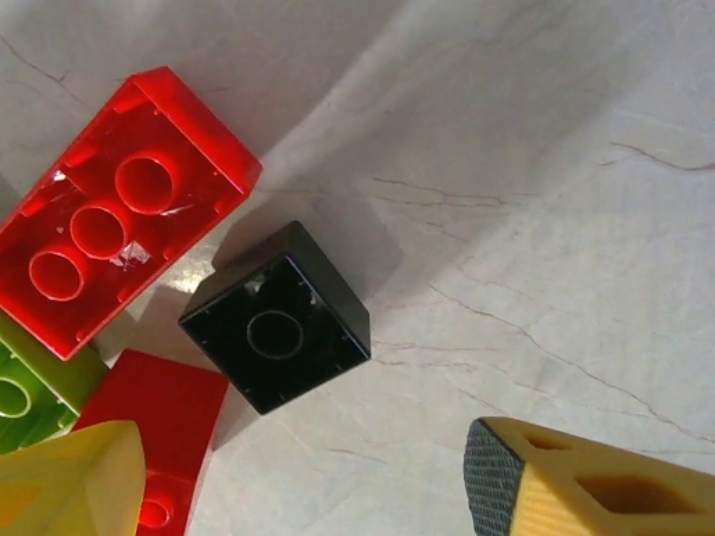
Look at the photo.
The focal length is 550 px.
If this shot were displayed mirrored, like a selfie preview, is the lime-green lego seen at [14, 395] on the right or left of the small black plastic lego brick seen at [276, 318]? Right
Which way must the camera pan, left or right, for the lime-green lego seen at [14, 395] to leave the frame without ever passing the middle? Right
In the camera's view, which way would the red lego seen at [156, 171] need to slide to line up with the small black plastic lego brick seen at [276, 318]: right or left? Right
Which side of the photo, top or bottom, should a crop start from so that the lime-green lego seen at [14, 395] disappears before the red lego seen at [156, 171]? Bottom
